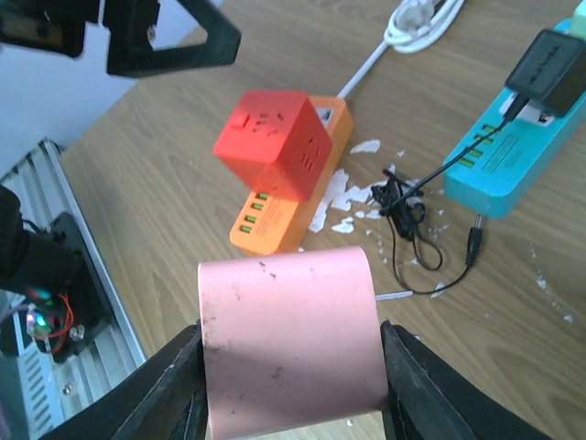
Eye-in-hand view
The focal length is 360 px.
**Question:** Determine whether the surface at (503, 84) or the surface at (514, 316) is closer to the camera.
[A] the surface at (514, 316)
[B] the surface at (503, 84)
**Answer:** A

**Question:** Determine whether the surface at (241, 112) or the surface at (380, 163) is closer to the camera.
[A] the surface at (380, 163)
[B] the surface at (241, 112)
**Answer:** B

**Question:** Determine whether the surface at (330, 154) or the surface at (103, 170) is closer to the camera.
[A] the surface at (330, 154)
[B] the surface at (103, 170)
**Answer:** A

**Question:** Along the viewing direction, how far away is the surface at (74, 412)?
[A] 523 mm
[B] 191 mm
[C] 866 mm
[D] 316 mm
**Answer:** D

